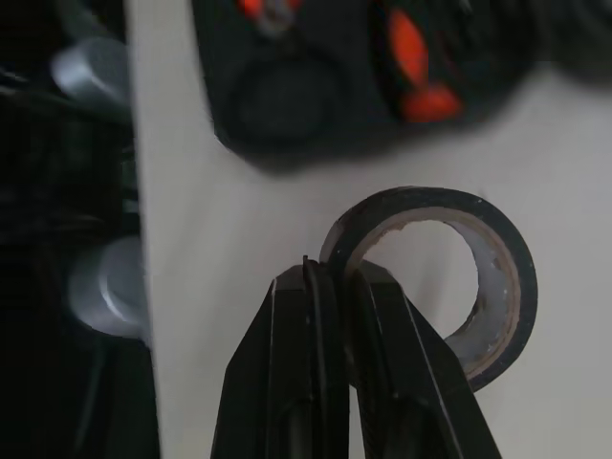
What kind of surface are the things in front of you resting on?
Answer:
They are resting on a plain, light-coloured flat surface.
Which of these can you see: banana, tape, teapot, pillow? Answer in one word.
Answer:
Tape
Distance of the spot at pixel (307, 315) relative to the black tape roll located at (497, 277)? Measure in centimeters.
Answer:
5 cm
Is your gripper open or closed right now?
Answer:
Your gripper's fingers are nearly closed, pinching the side of a roll.
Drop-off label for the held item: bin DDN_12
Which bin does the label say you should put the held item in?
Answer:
Bin DDN_12
